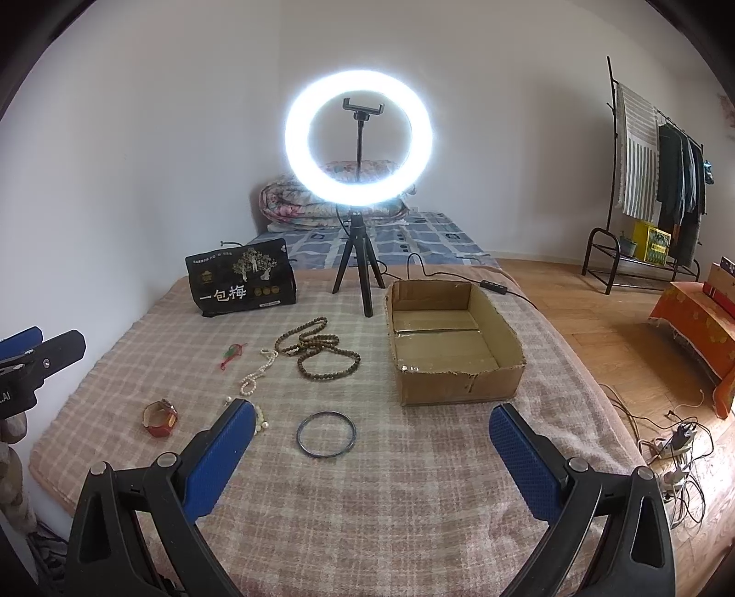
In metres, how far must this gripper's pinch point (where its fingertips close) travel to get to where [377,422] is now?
0.217

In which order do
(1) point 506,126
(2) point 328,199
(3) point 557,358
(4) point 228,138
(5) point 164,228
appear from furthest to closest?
(1) point 506,126
(4) point 228,138
(5) point 164,228
(2) point 328,199
(3) point 557,358

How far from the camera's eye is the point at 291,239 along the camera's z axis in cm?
117.7

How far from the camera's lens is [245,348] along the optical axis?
1.531 ft

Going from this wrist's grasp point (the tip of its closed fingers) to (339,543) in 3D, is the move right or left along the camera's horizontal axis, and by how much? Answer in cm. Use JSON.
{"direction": "left", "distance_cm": 2.9}

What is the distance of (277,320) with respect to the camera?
1.795 feet

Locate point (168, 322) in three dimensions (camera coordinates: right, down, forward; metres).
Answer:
(-0.477, 0.008, 0.549)

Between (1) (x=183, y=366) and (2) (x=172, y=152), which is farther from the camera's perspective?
(2) (x=172, y=152)

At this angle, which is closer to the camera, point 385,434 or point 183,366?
point 385,434

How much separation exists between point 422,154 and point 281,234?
0.990 meters

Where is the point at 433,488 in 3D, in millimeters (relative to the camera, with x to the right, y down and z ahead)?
(65, 173, 246)

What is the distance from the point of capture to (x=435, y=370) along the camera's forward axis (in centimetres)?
39.9

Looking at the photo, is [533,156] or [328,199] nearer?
[328,199]

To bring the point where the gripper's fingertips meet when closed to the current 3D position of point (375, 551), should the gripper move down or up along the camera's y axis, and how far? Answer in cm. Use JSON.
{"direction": "down", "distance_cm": 17.3}

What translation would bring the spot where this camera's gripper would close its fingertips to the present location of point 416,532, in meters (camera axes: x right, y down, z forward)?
(0.042, 0.162, 0.077)

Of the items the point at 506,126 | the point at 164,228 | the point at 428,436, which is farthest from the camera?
the point at 506,126

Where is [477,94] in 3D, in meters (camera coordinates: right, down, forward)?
(0.689, -1.436, 1.285)

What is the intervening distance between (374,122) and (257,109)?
0.719 metres

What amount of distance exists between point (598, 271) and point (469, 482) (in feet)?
7.501

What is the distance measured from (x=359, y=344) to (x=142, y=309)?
24.04 inches

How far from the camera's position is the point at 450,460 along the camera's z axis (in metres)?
0.275

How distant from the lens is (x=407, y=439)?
0.996 feet

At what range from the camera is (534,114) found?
4.210 feet

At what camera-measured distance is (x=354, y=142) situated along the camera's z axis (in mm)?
1524

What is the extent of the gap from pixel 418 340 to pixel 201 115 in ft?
3.481

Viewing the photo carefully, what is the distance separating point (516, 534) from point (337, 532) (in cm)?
17.3

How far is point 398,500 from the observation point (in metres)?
0.238
